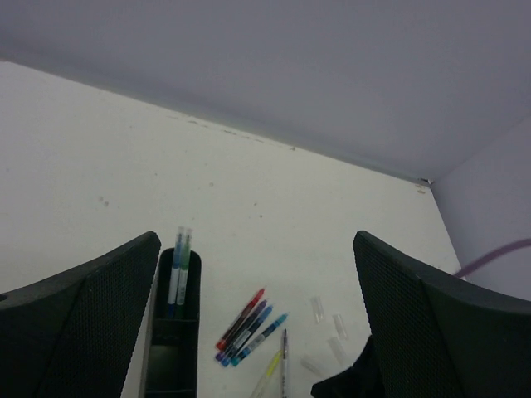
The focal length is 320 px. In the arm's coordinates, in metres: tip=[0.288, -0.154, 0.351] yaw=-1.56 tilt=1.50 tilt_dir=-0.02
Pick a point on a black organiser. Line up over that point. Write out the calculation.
Black organiser: pixel (172, 362)
Going straight down, the gripper lands at: (150, 375)
Offset right in the picture ≈ 0.024 m
Offset up in the picture ≈ 0.016 m
Picture right, in the arm's axes = (cos(yaw), sin(yaw)) = (cos(-1.56), sin(-1.56)) = (0.011, -1.000)
Picture up, in the arm's axes = (-sin(yaw), cos(yaw)) = (1.000, 0.011)
Move = offset right · picture right + offset up · picture up = 0.024 · (0.011, -1.000) + 0.016 · (1.000, 0.011) = (0.016, -0.024) m
Goal = tip + move = (0.288, -0.154) + (0.016, -0.024) = (0.304, -0.178) m
Distance to move = √(0.016² + (-0.024)²) = 0.029 m
Lined up already (within 0.02 m)? 0.029 ≥ 0.02, so no
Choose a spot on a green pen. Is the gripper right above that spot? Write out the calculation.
Green pen: pixel (185, 254)
Going straight down, the gripper lands at: (150, 375)
Offset right in the picture ≈ 0.004 m
Offset up in the picture ≈ 0.118 m
Picture right, in the arm's axes = (cos(yaw), sin(yaw)) = (cos(-1.56), sin(-1.56)) = (0.011, -1.000)
Picture up, in the arm's axes = (-sin(yaw), cos(yaw)) = (1.000, 0.011)
Move = offset right · picture right + offset up · picture up = 0.004 · (0.011, -1.000) + 0.118 · (1.000, 0.011) = (0.118, -0.003) m
Goal = tip + move = (0.288, -0.154) + (0.118, -0.003) = (0.406, -0.157) m
Distance to move = √(0.118² + (-0.003)²) = 0.118 m
Lined up (within 0.02 m)? 0.118 ≥ 0.02, so no
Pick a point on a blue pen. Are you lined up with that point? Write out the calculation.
Blue pen: pixel (271, 327)
Going straight down, the gripper lands at: (150, 375)
Offset right in the picture ≈ 0.165 m
Offset up in the picture ≈ 0.075 m
Picture right, in the arm's axes = (cos(yaw), sin(yaw)) = (cos(-1.56), sin(-1.56)) = (0.011, -1.000)
Picture up, in the arm's axes = (-sin(yaw), cos(yaw)) = (1.000, 0.011)
Move = offset right · picture right + offset up · picture up = 0.165 · (0.011, -1.000) + 0.075 · (1.000, 0.011) = (0.077, -0.164) m
Goal = tip + move = (0.288, -0.154) + (0.077, -0.164) = (0.365, -0.318) m
Distance to move = √(0.077² + (-0.164)²) = 0.181 m
Lined up (within 0.02 m)? 0.181 ≥ 0.02, so no
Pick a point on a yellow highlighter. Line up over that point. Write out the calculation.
Yellow highlighter: pixel (270, 371)
Going straight down, the gripper lands at: (150, 375)
Offset right in the picture ≈ 0.162 m
Offset up in the picture ≈ 0.015 m
Picture right, in the arm's axes = (cos(yaw), sin(yaw)) = (cos(-1.56), sin(-1.56)) = (0.011, -1.000)
Picture up, in the arm's axes = (-sin(yaw), cos(yaw)) = (1.000, 0.011)
Move = offset right · picture right + offset up · picture up = 0.162 · (0.011, -1.000) + 0.015 · (1.000, 0.011) = (0.017, -0.162) m
Goal = tip + move = (0.288, -0.154) + (0.017, -0.162) = (0.305, -0.316) m
Distance to move = √(0.017² + (-0.162)²) = 0.163 m
Lined up already (within 0.02 m)? 0.163 ≥ 0.02, so no
